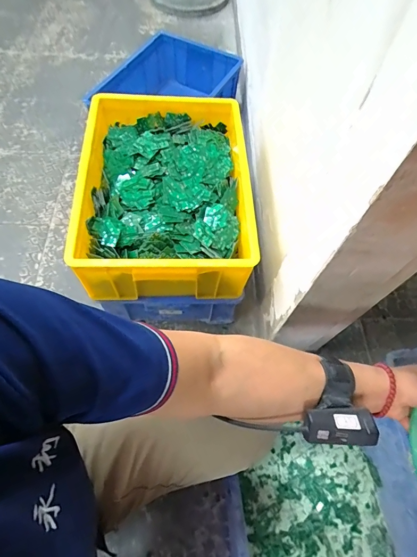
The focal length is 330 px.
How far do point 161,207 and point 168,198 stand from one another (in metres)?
0.03

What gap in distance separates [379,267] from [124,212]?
19.21 inches

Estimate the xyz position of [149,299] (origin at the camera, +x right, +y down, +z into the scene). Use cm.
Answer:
(-12.9, 4.6, 72.7)

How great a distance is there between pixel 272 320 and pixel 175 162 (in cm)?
41.9

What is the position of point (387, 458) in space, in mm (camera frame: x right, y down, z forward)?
(357, 358, 660)

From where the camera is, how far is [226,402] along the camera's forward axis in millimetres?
346

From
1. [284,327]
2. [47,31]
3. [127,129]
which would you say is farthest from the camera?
[47,31]

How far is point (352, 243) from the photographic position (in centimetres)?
37.6

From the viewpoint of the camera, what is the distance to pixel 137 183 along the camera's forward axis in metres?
0.72

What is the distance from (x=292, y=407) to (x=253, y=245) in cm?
33.2

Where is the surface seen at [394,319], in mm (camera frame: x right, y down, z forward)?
(524, 114, 930)

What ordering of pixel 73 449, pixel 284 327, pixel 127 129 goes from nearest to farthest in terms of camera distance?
pixel 73 449 → pixel 284 327 → pixel 127 129

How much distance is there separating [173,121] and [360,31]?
0.46 meters

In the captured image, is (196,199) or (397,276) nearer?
(397,276)

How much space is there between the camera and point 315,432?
13.30 inches

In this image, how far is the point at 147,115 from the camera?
32.39 inches

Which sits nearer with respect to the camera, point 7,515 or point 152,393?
point 7,515

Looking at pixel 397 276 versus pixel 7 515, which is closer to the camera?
pixel 7 515

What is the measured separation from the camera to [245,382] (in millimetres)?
349

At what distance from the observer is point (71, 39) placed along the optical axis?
151.9cm

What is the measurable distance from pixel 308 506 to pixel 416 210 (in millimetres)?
647

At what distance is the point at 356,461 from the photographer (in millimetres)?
745

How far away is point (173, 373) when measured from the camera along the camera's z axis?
282mm
